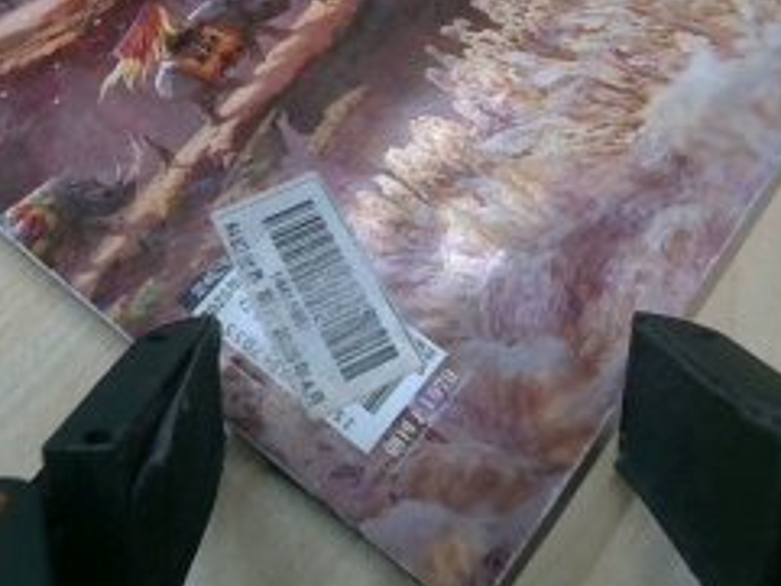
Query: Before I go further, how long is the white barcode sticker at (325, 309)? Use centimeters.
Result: I'd put the white barcode sticker at (325, 309) at 3.7 cm.
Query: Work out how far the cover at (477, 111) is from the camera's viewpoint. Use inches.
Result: Its depth is about 5.0 in.
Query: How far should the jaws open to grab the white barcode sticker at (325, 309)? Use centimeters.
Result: Around 1.8 cm across.
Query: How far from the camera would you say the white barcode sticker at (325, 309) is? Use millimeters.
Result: 104 mm, roughly.
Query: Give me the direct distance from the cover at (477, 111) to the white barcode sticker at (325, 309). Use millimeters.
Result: Best guess: 50 mm.
